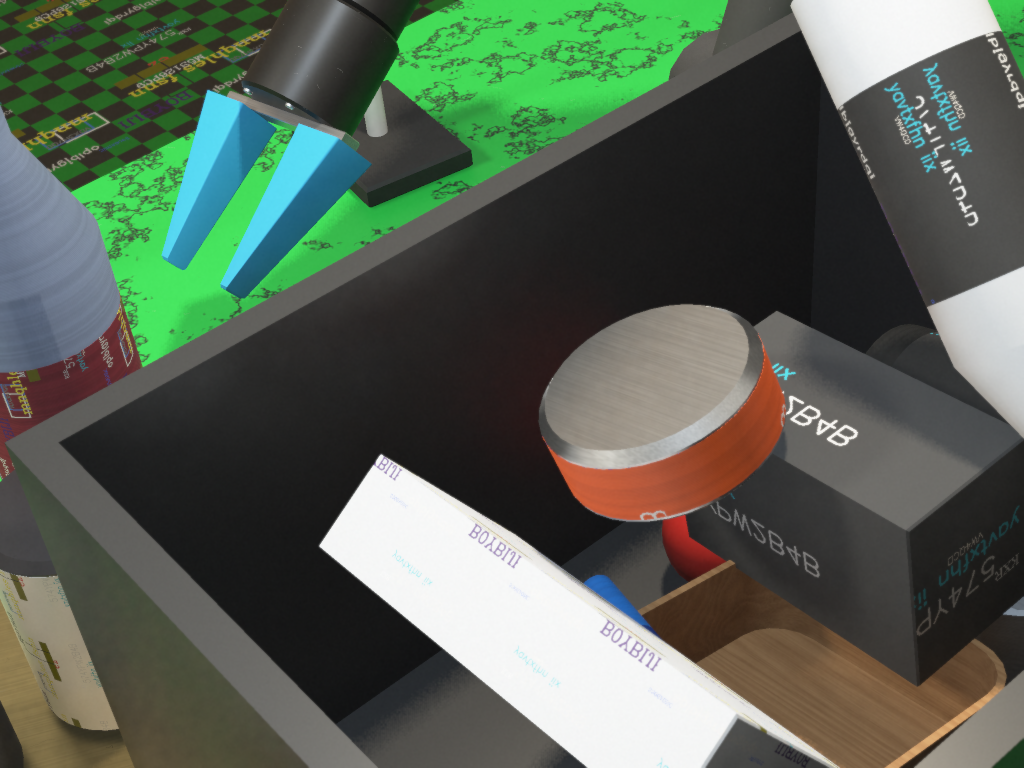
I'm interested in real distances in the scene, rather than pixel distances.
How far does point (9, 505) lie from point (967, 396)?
390mm

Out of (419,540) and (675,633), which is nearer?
(419,540)

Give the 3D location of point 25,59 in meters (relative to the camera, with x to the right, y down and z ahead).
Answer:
(-0.836, -0.557, 2.800)

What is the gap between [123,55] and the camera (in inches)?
109.48

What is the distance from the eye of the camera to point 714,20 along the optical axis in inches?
45.35

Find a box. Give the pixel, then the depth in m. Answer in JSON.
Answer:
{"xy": [877, 506], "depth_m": 0.555}

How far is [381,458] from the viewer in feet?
1.852

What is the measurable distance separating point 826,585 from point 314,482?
19.8 centimetres

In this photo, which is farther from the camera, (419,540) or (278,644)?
(278,644)

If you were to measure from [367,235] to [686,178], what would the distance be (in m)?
0.340

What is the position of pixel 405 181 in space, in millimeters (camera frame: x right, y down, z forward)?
(-66, -126, 1015)

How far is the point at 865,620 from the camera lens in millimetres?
596

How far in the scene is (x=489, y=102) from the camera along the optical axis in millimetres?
1095

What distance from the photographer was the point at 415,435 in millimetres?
656

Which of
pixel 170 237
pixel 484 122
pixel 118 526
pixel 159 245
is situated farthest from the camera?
pixel 484 122

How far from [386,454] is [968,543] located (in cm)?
22.6

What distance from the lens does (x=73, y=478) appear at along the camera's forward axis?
1.720 ft

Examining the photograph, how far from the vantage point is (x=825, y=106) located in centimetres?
73.0
